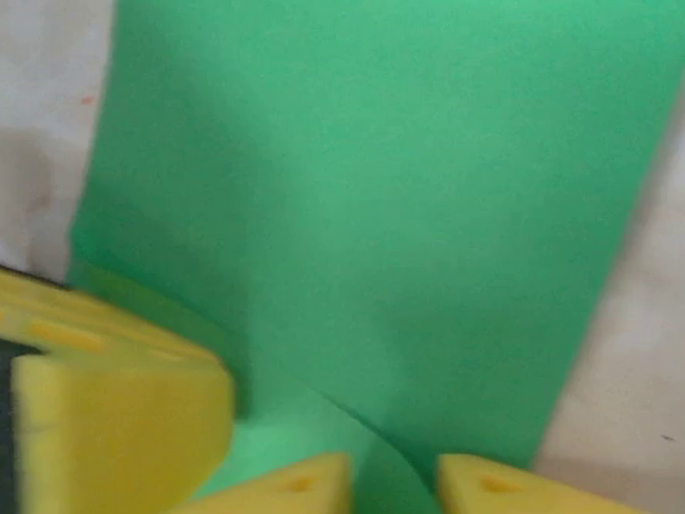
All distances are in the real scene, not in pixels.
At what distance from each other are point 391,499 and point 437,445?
0.42 inches

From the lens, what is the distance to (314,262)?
0.325 ft

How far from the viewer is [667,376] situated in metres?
0.08

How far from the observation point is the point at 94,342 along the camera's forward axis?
0.285 feet

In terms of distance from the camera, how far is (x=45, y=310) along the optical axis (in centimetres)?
9.4

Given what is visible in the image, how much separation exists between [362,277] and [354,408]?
2.1cm

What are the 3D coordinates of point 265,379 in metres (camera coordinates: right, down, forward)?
(-0.013, 0.021, 0.105)

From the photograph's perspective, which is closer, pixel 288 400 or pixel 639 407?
pixel 639 407

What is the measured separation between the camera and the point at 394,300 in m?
0.09

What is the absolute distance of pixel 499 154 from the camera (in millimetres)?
84

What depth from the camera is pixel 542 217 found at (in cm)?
8.2

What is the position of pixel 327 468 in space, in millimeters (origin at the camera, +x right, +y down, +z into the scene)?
(-2, 29, 84)

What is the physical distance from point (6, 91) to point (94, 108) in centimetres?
2.4

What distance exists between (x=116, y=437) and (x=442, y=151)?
0.190 feet

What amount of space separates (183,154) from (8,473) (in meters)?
0.06

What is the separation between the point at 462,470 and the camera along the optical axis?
0.08 m

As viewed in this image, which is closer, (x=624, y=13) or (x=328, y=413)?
(x=624, y=13)

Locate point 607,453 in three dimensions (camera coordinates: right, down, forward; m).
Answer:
(0.037, 0.027, 0.081)

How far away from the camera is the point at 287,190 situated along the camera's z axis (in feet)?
0.33

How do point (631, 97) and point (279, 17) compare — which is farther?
point (279, 17)
